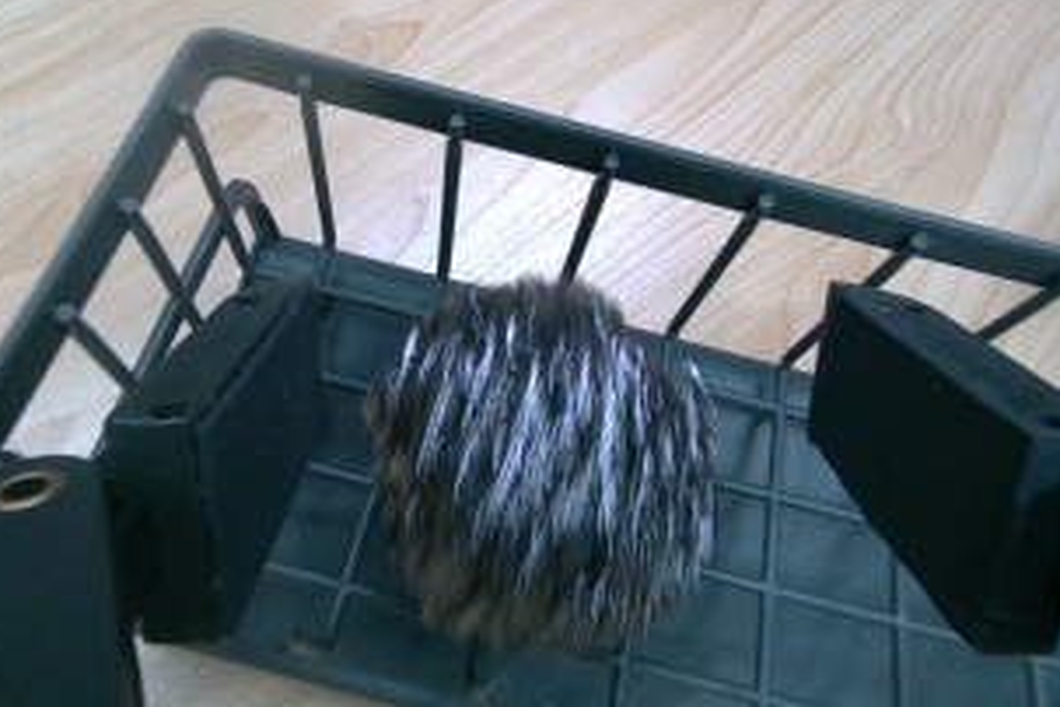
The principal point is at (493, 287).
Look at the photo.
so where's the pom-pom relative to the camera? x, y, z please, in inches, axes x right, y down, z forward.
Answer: 0.3, 1.0, 4.3
